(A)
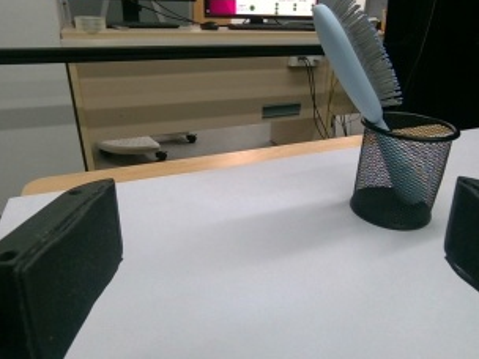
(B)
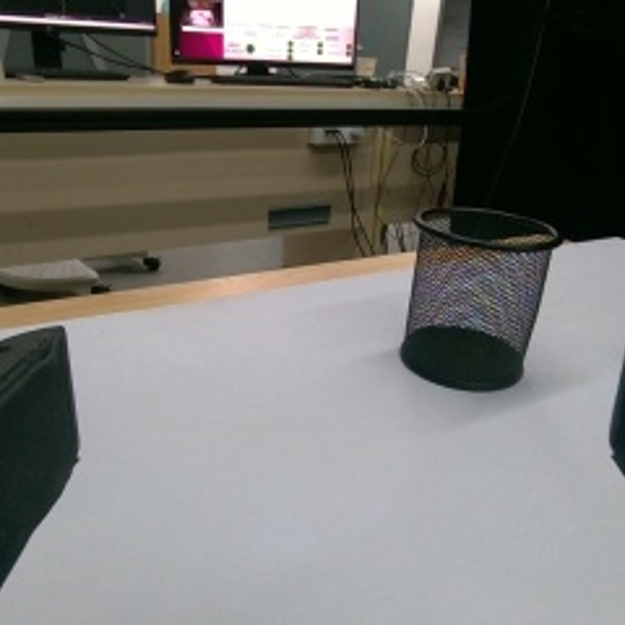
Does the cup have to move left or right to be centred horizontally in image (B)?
left

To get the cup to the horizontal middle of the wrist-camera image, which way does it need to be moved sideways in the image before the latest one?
left

